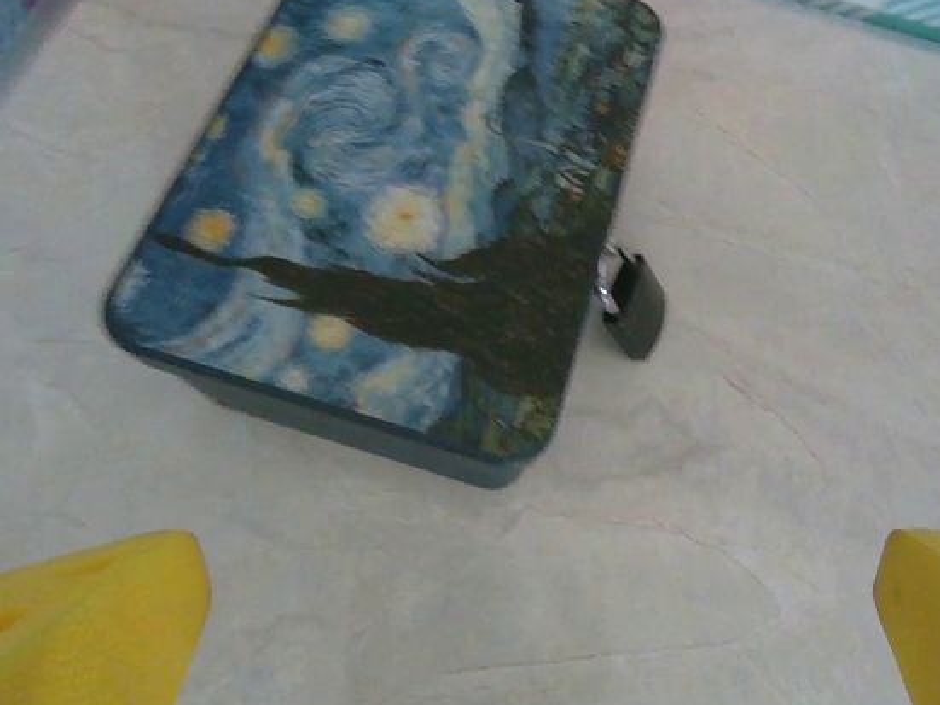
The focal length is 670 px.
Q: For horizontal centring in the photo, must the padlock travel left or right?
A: left
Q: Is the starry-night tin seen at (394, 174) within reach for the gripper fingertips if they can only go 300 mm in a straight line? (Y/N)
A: Y
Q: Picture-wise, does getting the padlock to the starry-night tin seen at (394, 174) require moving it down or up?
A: up
